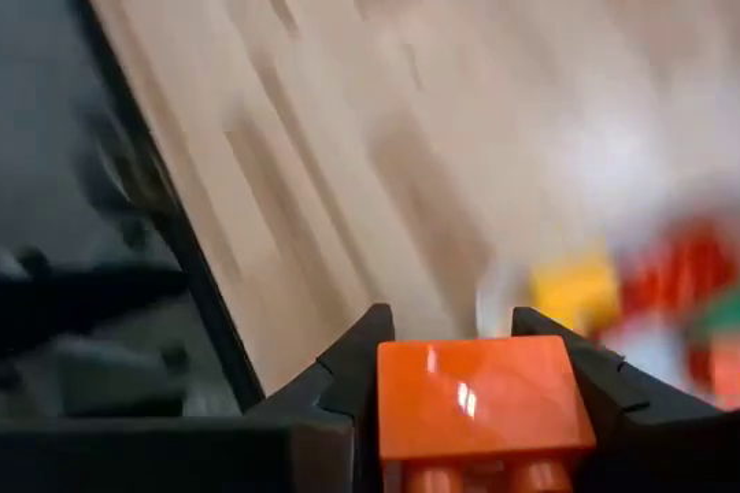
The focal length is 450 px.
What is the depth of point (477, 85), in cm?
29.7
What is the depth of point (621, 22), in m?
0.278
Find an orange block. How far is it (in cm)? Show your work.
Location: (485, 425)
Edges: (378, 419), (585, 412)
Span in the image = sqrt((585 - 378)^2 + (419 - 412)^2) = 207 px
Actual span ≈ 3.3 cm
Distance = focal length * actual span / span in the image = 450 * 3.3 / 207 = 7.2 cm
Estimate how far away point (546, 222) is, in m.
0.278
